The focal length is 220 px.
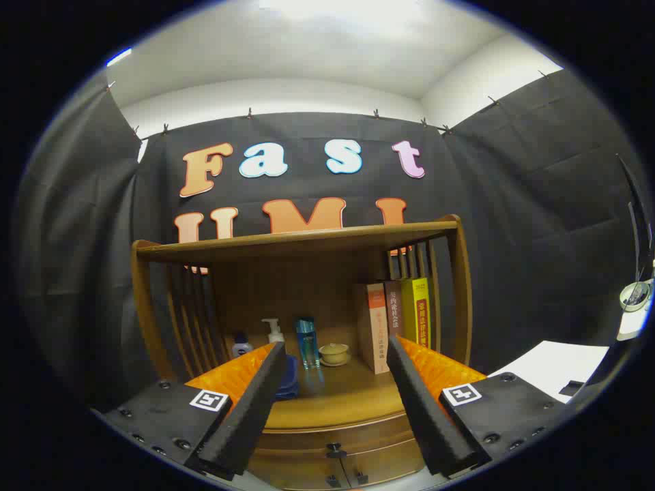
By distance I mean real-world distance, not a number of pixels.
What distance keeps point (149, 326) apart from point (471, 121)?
2.081 metres

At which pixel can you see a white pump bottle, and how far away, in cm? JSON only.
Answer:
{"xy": [275, 331], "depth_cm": 58.6}

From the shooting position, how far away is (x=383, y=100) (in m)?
1.871

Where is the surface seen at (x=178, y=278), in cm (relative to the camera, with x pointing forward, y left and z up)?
(40.9, 32.9, -7.9)

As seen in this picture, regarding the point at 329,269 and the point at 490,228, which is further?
the point at 490,228

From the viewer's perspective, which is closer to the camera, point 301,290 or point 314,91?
point 301,290

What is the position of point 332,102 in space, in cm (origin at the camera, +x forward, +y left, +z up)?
(166.0, -4.0, 152.0)

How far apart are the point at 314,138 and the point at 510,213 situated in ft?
4.191

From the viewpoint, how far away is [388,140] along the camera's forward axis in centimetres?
131.3

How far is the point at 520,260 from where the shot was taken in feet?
2.981

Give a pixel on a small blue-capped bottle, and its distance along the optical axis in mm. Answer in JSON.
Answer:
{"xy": [241, 345], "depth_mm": 551}

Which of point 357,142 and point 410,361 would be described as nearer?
point 410,361

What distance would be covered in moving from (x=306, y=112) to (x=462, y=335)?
5.222 feet

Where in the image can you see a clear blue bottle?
[307,341]

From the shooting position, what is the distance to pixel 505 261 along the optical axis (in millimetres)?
1035

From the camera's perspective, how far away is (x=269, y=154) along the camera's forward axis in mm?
1076

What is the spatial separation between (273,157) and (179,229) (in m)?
0.632

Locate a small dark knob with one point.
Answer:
[336,452]

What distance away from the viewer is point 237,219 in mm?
948

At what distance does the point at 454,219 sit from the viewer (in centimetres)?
38.1

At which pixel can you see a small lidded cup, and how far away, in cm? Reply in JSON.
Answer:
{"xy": [336, 354], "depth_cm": 54.3}

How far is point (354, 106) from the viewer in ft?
5.581
